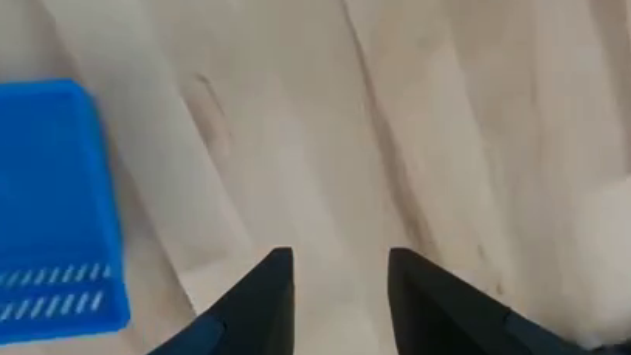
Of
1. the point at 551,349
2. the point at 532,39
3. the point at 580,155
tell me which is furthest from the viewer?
the point at 580,155

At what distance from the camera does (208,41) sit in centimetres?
24.9

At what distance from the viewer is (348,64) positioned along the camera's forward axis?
261 millimetres

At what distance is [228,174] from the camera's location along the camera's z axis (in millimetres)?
272

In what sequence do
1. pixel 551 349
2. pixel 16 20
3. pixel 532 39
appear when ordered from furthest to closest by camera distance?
pixel 532 39 > pixel 16 20 > pixel 551 349

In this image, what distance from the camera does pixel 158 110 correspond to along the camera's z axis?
0.257 metres

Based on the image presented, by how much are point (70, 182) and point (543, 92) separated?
26.0 cm

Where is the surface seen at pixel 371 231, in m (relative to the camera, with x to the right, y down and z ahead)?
(0.032, 0.031, 0.292)

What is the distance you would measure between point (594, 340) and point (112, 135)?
326 millimetres

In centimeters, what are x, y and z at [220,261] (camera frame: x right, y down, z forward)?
(-5.4, 4.8, 28.7)

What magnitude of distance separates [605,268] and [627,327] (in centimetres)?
5.1

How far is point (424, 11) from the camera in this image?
0.844 ft

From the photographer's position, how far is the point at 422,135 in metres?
0.278

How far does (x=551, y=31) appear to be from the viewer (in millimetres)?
269

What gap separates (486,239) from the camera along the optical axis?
0.994 ft

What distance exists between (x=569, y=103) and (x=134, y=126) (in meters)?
0.237

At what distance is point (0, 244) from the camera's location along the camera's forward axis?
0.267 meters

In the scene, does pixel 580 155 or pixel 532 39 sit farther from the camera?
pixel 580 155

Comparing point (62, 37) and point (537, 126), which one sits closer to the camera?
point (62, 37)

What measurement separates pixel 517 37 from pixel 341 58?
0.307ft

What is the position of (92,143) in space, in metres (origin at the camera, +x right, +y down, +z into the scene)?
(-0.098, -0.015, 0.219)

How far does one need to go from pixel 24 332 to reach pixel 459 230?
235 millimetres

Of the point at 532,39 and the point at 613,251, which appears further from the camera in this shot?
the point at 613,251
